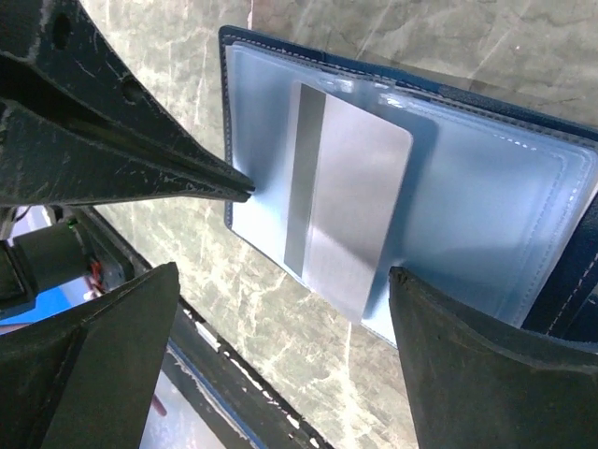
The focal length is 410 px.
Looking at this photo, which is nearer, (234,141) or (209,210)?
(234,141)

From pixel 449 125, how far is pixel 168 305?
106mm

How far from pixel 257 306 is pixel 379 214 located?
0.129 meters

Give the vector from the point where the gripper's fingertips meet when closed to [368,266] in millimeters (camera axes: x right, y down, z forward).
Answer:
(32, -3, 0)

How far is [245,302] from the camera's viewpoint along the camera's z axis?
252mm

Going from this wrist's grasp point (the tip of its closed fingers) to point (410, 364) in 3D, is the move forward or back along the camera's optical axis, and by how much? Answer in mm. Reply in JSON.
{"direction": "back", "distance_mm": 29}

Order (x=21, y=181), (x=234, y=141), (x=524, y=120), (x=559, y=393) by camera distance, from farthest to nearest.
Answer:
1. (x=234, y=141)
2. (x=524, y=120)
3. (x=21, y=181)
4. (x=559, y=393)

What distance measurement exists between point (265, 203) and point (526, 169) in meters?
0.109

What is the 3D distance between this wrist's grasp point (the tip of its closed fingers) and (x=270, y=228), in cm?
4.4

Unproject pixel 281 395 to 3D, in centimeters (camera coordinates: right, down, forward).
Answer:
(-1.1, 10.9, 25.8)

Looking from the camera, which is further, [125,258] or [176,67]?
[125,258]

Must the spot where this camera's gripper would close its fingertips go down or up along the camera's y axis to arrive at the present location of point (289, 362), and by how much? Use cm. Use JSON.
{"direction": "down", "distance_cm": 6.3}

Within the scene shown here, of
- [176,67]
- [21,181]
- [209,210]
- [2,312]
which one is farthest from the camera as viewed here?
[2,312]

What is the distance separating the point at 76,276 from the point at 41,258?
44 mm

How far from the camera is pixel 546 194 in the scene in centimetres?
10.3

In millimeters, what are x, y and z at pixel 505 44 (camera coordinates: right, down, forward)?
(55, -48, 107)

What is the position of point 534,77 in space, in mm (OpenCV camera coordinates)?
(62, -38, 105)

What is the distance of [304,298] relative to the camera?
20.8 centimetres

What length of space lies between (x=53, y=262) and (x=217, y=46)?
316 mm

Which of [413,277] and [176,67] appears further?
[176,67]

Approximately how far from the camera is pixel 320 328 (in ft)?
0.679

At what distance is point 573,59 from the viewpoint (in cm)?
9.8

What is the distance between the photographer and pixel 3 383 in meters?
0.061

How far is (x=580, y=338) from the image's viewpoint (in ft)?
0.367

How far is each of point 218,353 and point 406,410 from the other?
0.543ft

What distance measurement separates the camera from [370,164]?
0.134m

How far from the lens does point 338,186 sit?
14.7 centimetres
